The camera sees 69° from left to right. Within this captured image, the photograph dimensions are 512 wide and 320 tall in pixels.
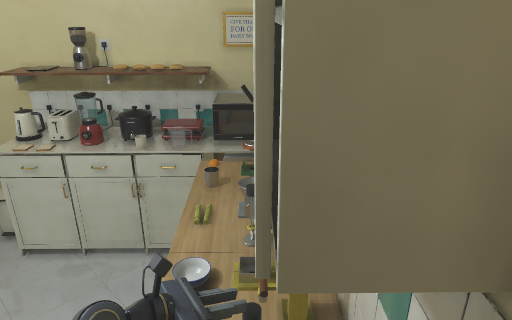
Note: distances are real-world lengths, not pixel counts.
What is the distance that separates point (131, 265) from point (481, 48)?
293.7 cm

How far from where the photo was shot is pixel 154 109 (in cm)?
313.7

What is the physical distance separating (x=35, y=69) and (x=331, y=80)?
300.5cm

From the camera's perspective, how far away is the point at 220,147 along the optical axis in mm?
2692

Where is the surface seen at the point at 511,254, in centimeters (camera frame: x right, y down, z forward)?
(27.4, 10.1, 40.0)

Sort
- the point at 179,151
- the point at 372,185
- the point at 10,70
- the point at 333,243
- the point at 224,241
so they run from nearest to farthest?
the point at 372,185, the point at 333,243, the point at 224,241, the point at 179,151, the point at 10,70

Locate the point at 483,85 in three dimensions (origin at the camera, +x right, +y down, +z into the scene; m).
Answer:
(0.203, -0.066, 0.333)

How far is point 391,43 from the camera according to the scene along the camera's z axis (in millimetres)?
319

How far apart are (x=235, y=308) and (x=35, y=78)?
3127 mm

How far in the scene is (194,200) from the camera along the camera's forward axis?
2.025 metres

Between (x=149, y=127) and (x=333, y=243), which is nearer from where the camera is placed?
(x=333, y=243)

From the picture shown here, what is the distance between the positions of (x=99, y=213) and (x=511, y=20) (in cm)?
291.7

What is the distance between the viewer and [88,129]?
2.683 meters

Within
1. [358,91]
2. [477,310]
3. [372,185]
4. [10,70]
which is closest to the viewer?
[358,91]

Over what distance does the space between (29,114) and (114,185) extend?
33.64 inches

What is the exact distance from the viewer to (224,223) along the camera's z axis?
71.07 inches

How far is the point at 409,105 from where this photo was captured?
0.339 metres

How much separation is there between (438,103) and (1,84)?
3573 millimetres

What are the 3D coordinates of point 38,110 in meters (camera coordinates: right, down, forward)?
(-1.827, -0.416, 3.133)

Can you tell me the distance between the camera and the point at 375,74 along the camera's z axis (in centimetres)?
32.8

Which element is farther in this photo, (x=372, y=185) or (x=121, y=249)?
(x=121, y=249)

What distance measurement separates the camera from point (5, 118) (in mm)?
3162
